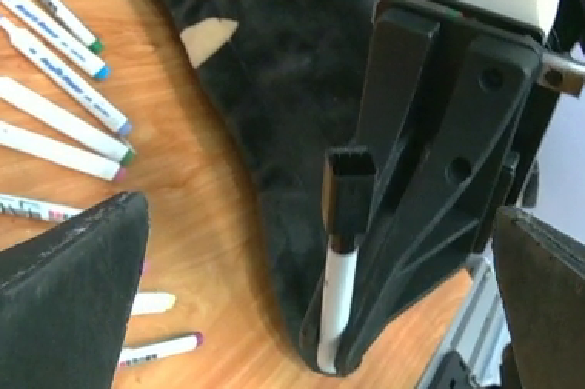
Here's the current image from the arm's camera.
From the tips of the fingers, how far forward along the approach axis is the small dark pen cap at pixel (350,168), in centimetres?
1.6 centimetres.
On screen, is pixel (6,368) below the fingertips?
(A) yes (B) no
A
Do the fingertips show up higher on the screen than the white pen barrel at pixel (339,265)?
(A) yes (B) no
A
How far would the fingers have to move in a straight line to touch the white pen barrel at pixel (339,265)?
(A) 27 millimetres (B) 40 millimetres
B
